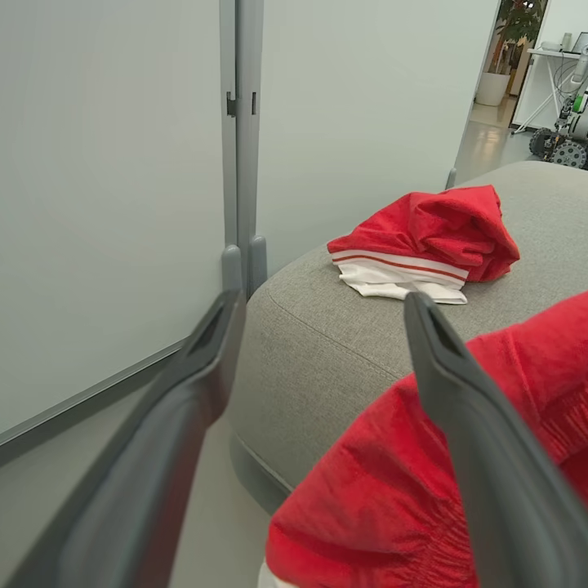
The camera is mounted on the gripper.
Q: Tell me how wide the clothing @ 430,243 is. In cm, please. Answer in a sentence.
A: I'd say 16.6 centimeters.
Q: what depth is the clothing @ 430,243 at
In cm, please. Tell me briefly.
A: Around 39.4 centimeters.
